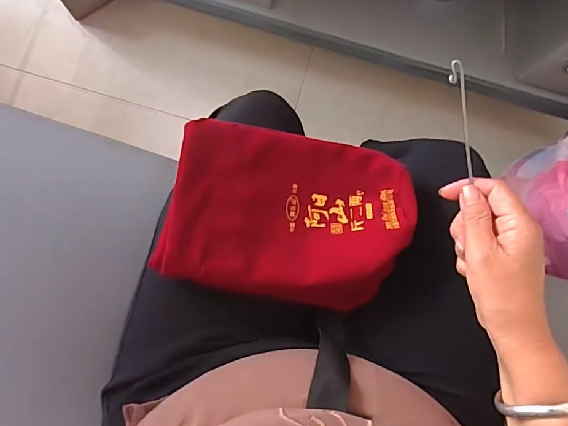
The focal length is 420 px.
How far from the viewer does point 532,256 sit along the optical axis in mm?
307

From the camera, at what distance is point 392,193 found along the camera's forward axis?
1.386ft

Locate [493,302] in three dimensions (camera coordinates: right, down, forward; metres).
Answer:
(0.153, 0.065, 0.310)

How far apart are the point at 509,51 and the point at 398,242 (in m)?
0.643

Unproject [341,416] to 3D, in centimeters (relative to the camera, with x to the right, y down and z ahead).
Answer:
(3.9, 13.7, 28.5)

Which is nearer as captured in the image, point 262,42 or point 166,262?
point 166,262

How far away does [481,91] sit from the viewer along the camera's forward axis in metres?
0.876

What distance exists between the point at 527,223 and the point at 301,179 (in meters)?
0.197

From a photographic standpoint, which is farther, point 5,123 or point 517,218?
point 5,123

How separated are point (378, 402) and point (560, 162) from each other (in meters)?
0.541

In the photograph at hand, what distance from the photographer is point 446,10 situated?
0.889 meters

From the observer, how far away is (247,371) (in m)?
0.362

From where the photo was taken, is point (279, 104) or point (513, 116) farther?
point (513, 116)

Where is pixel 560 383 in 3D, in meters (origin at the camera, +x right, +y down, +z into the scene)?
(0.198, 0.122, 0.303)

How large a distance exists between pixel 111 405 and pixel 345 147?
0.344 m

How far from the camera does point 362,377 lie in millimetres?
347

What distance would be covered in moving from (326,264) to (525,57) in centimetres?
66.8

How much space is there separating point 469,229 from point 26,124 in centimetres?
49.7

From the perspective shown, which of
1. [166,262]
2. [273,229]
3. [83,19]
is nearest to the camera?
[166,262]

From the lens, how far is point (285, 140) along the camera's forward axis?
0.417 meters

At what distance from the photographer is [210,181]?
38.0cm

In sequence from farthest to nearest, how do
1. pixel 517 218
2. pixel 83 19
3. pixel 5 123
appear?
pixel 83 19 → pixel 5 123 → pixel 517 218

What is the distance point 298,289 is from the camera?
38.9cm
